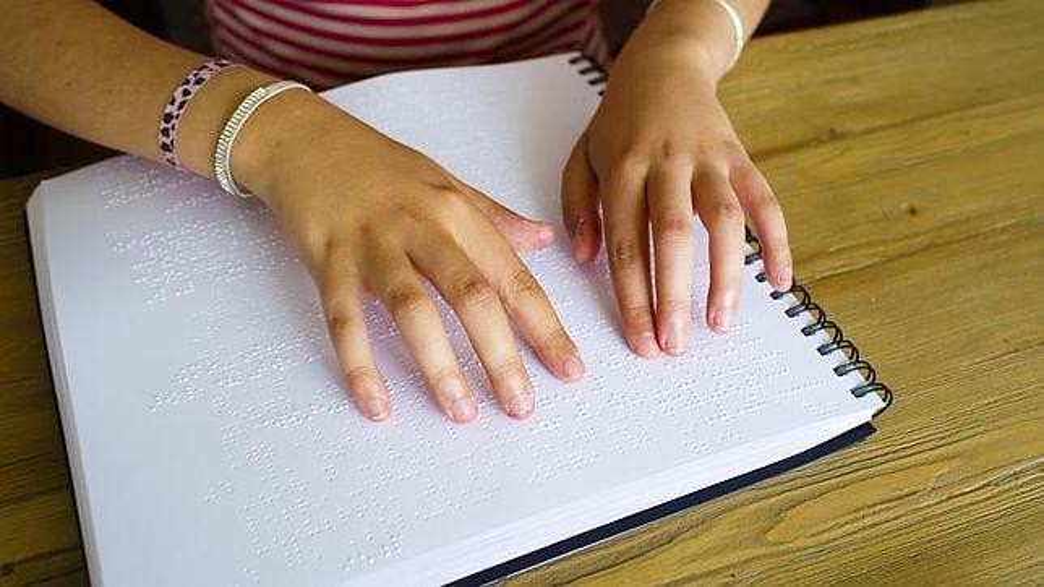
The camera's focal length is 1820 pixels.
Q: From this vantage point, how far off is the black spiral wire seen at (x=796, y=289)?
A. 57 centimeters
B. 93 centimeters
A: B.
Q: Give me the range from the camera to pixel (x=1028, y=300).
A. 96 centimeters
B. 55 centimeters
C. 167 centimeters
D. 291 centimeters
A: A.
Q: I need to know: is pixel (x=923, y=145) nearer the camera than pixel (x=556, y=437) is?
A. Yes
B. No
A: B.
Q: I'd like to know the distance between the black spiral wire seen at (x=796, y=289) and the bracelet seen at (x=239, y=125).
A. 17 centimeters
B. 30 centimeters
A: B.
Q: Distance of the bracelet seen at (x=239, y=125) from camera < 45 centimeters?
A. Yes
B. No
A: B.
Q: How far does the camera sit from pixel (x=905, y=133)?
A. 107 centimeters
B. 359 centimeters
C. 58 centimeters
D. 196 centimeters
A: A.
